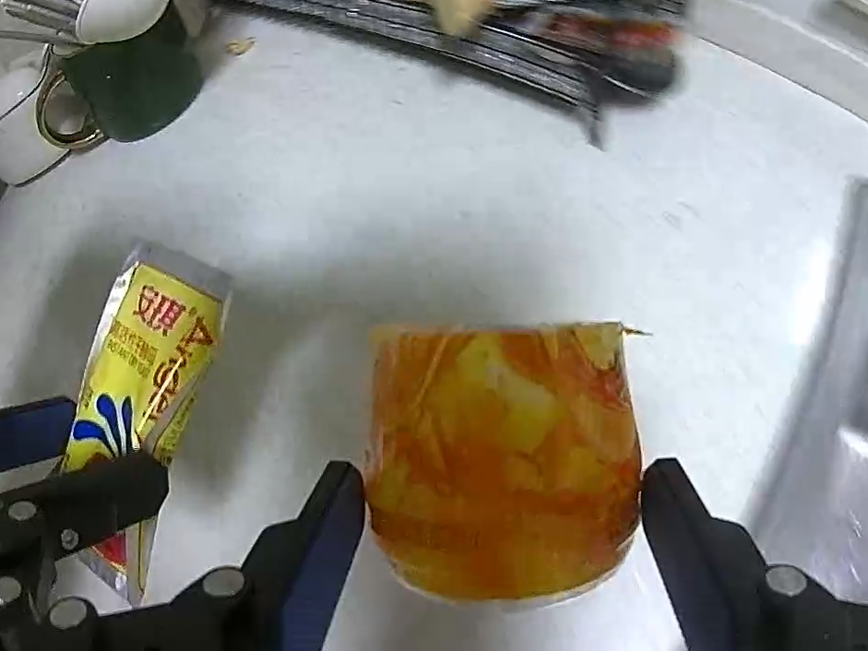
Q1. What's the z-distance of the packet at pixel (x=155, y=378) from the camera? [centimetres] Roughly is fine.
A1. Depth: 12 cm.

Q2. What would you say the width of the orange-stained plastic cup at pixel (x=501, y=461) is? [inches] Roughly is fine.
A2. roughly 2 in

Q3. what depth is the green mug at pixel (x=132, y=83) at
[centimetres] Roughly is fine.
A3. The camera is 25 cm from the green mug at pixel (x=132, y=83).

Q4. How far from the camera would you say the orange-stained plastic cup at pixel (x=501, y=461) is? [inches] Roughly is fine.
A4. The orange-stained plastic cup at pixel (x=501, y=461) sits about 3 in away.

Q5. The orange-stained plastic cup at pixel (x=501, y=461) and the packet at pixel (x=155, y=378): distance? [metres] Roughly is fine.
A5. Straight line: 0.09 m.

